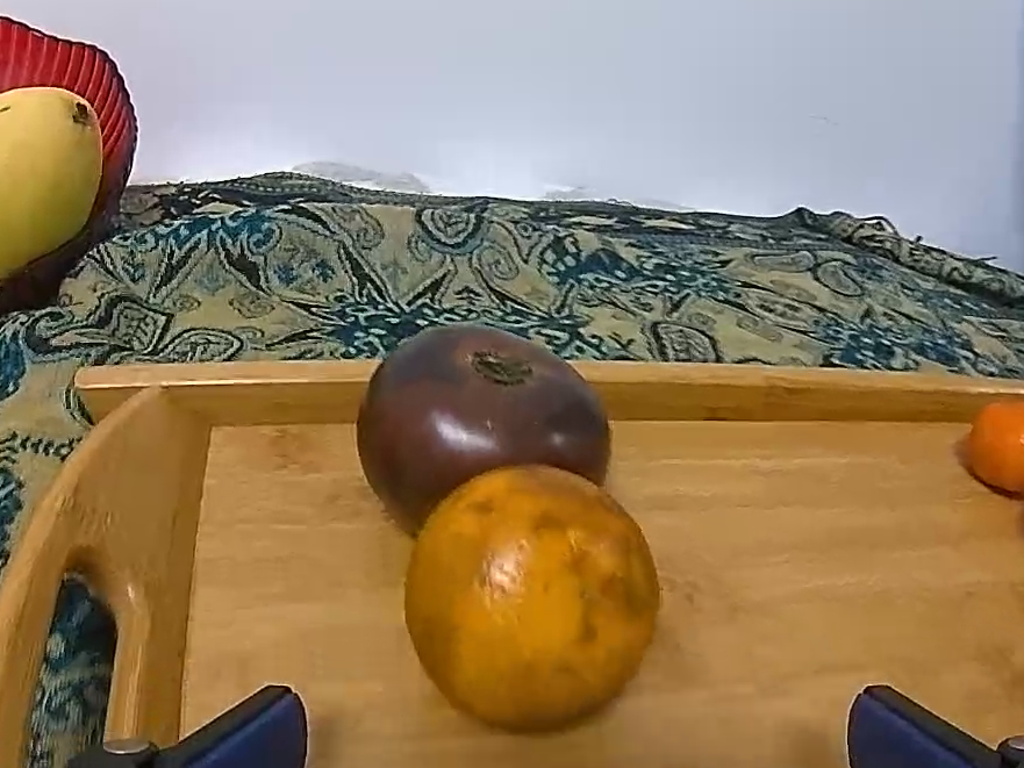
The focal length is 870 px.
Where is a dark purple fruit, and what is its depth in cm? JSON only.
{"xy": [486, 428], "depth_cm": 20.5}
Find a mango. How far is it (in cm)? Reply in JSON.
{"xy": [16, 192], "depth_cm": 27.7}
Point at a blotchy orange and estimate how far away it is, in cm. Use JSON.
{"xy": [530, 595], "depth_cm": 16.1}
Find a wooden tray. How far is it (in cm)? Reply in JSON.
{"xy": [772, 588], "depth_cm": 23.7}
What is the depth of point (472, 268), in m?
0.379
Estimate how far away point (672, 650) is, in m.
0.213
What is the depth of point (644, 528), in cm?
24.7
